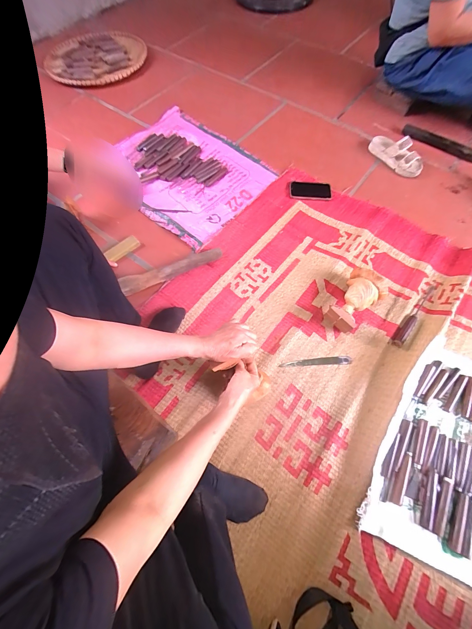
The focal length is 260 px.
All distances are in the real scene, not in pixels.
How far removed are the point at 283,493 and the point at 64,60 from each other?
1.818 m

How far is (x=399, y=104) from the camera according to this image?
1.051 m

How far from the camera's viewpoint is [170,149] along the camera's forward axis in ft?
3.205

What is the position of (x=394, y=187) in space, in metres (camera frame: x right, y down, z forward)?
(0.562, -0.449, 0.924)

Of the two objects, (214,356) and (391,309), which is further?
(391,309)

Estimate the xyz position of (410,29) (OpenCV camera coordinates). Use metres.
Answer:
(0.575, -0.941, 0.861)

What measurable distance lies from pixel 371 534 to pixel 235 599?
374mm

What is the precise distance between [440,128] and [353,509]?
1.349 m

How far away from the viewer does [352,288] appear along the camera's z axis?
72.8 cm

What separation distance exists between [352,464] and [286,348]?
0.310 m

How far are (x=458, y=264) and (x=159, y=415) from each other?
0.968 metres

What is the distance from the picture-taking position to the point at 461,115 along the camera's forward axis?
101.6 cm

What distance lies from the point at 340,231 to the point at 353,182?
0.267 metres

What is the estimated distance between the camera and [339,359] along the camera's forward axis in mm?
708

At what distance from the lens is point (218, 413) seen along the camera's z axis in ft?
1.544

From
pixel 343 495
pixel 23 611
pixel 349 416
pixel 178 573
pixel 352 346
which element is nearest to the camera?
pixel 23 611

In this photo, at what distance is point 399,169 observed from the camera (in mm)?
965

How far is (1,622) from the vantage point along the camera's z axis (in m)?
0.139

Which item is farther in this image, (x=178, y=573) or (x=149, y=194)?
(x=149, y=194)

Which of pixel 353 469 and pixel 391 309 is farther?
pixel 391 309

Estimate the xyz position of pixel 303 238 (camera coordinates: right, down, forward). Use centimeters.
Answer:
(22.3, -25.1, 86.1)

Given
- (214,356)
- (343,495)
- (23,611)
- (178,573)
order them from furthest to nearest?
(343,495) → (214,356) → (178,573) → (23,611)

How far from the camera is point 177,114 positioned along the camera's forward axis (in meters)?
1.023
